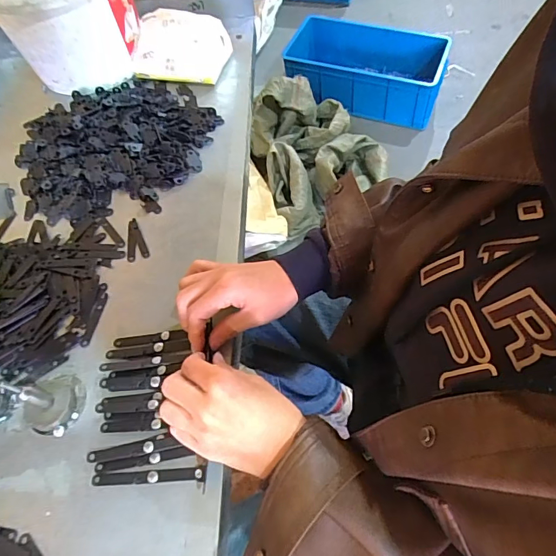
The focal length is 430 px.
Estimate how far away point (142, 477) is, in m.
0.338
